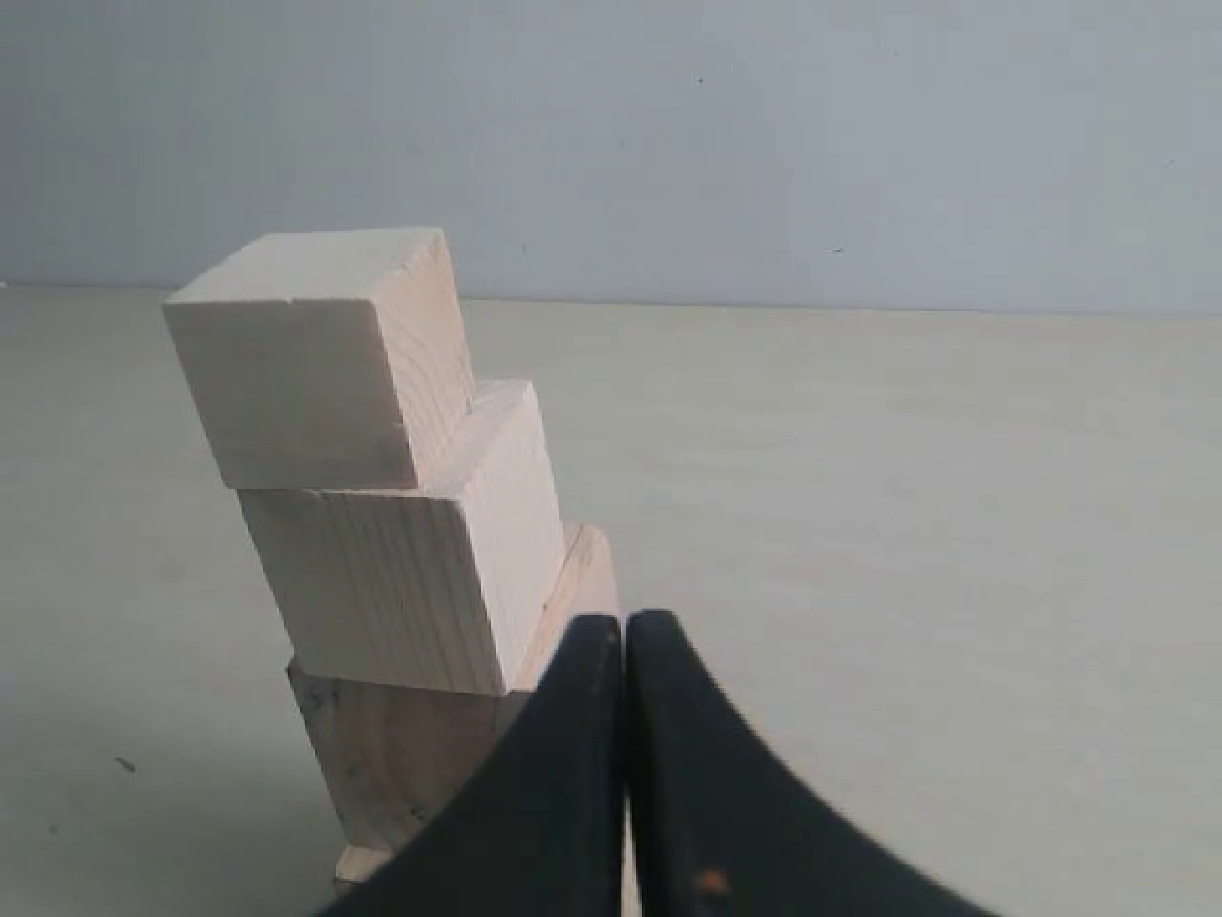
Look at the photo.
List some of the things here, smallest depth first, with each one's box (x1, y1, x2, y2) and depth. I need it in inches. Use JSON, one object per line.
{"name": "wooden block", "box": [164, 229, 474, 489], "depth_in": 6.5}
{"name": "wooden block", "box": [239, 382, 565, 695], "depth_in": 7.2}
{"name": "wooden block", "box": [288, 525, 619, 852], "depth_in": 8.6}

